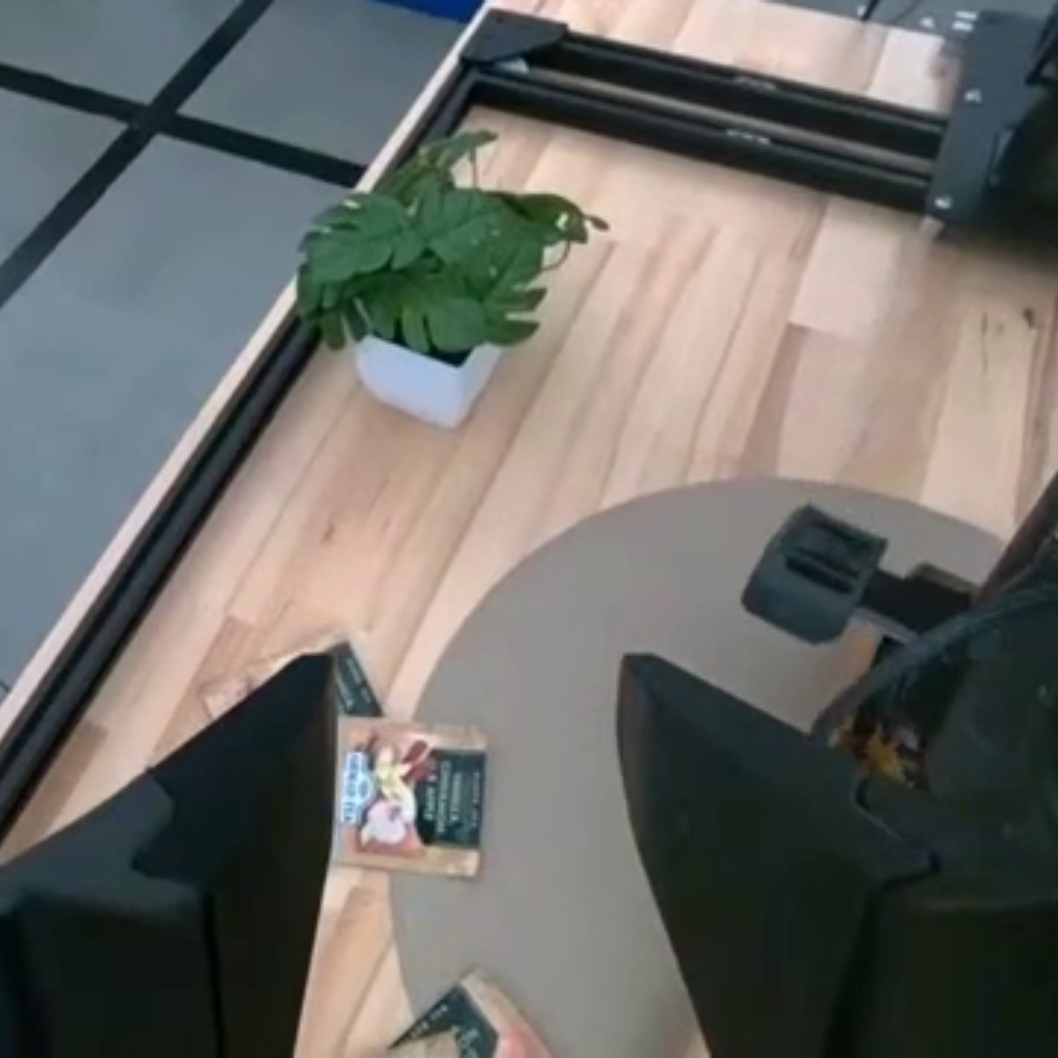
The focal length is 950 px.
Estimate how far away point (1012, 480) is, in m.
0.496
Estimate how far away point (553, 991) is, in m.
0.391
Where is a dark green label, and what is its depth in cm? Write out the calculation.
Pixel: (451, 794)
Opposite edges: (445, 846), (453, 749)
Apparent span = sqrt((453 - 445)^2 + (846 - 749)^2) = 97 px
Physical span: about 4.2 cm
Depth = focal length * physical span / apparent span = 950 * 4.2 / 97 = 41.1 cm
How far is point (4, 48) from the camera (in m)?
2.172
